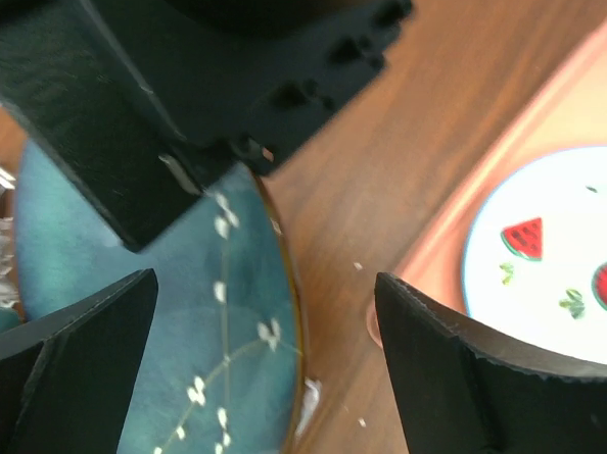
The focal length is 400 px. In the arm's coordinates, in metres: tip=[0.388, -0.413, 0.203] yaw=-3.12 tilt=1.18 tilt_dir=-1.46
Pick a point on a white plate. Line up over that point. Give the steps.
White plate: at (544, 300)
Spot straight below the gripper: (264, 282)
Offset right in the image: about 0.160 m
Offset up in the image: about 0.009 m, after correcting for the viewing angle (in raw pixels, the point is below the landing spot)
Image right, in the arm's axes = (cos(yaw), sin(yaw)) = (cos(-3.12), sin(-3.12)) = (-1.000, -0.022)
Image up, in the arm's axes = (-sin(yaw), cos(yaw)) = (0.022, -1.000)
Move = offset right * image right + offset up * image up = 0.160 * (-1.000, -0.022) + 0.009 * (0.022, -1.000) = (-0.160, -0.013) m
Goal = tip + move = (0.388, -0.413) + (-0.160, -0.013) = (0.228, -0.426) m
Length of the move = sqrt((-0.160)^2 + (-0.013)^2) = 0.161 m
Already lined up (within 0.02 m)? 0.161 >= 0.02, so no
